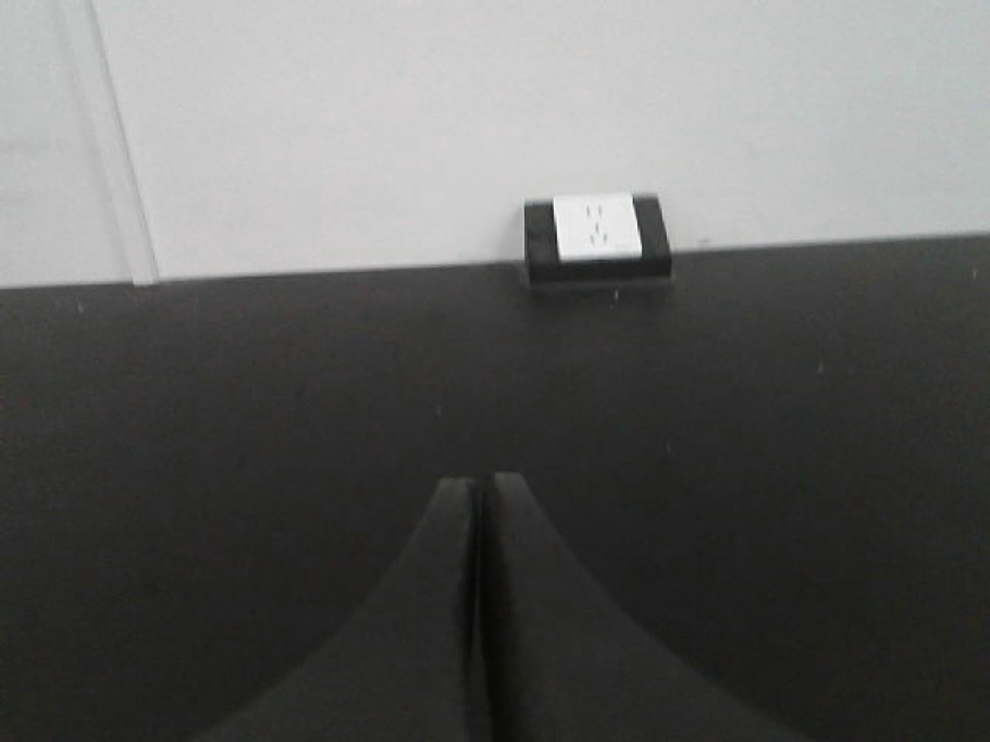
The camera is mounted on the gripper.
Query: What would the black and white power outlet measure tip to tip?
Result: approx. 14.5 cm
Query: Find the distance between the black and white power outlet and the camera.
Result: approx. 79.3 cm
